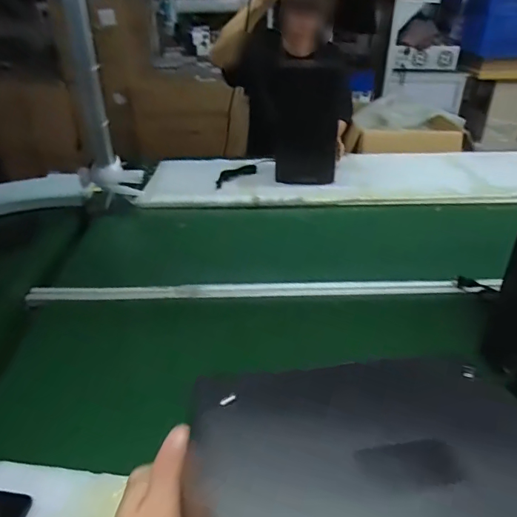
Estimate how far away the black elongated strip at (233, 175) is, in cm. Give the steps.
Edge pixels: (215, 182), (256, 165)
Real span: about 14.7 cm
Span in pixels = sqrt((256 - 215)^2 + (182 - 165)^2) = 44 px
Focal length: about 450 px
Distance from the camera = focal length * real span / span in pixels = 450 * 14.7 / 44 = 150.3 cm
